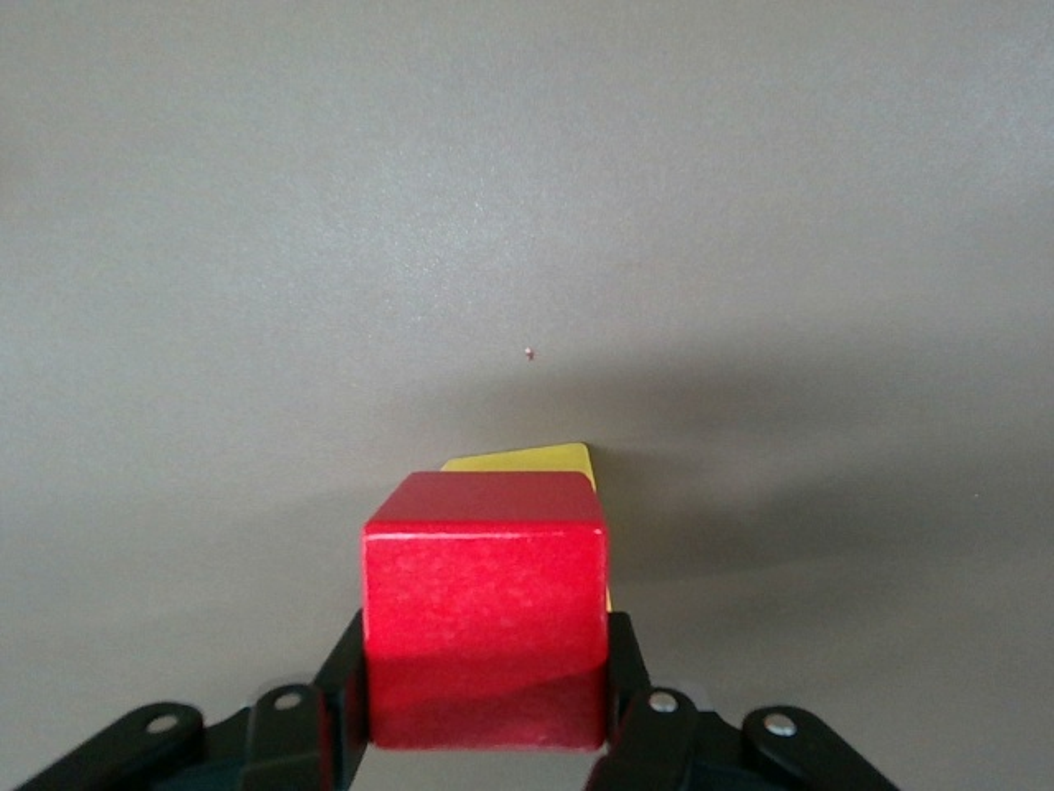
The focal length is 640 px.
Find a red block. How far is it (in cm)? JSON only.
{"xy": [485, 564], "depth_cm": 12.8}
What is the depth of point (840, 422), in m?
0.218
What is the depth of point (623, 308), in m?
0.215
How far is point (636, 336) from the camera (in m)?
0.216
